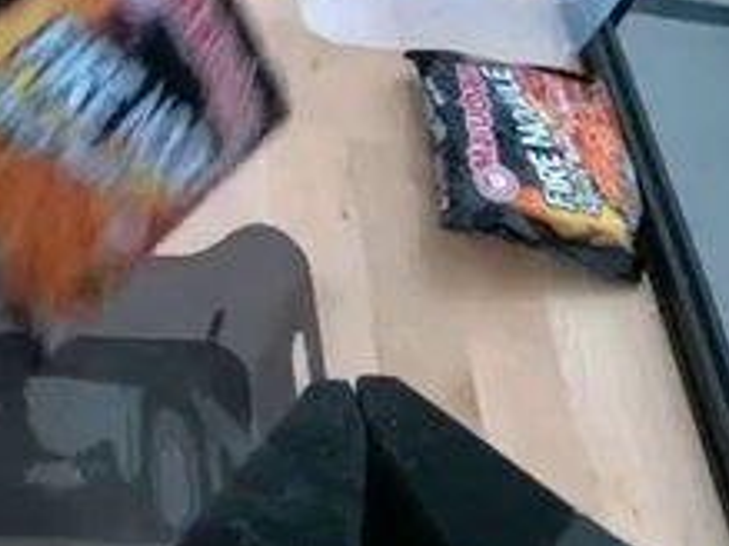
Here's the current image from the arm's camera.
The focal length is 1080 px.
**distance camera the spot at pixel (677,501)
(A) 0.17 m (B) 0.90 m (C) 0.30 m (D) 0.52 m**
(D) 0.52 m

**Measure the dark Fire Noodle packet at (44,131) to the spot at pixel (677,501), straight line.
(A) 0.77 m (B) 0.37 m**
(B) 0.37 m

**distance from camera to the dark Fire Noodle packet at (44,131)?
(A) 0.03 m (B) 0.06 m (C) 0.25 m (D) 0.13 m**
(C) 0.25 m

**Identify whichever of the spot at pixel (134,241) and the spot at pixel (724,447) lies farther from the camera.
(A) the spot at pixel (724,447) (B) the spot at pixel (134,241)**
(A) the spot at pixel (724,447)

**So how far away from us is the spot at pixel (607,361) in this picture?
(A) 0.56 m (B) 0.27 m**
(A) 0.56 m

**Roughly how far is the spot at pixel (134,241) from the spot at pixel (724,447) in the actual scene?
(A) 0.19 m (B) 0.35 m**
(B) 0.35 m

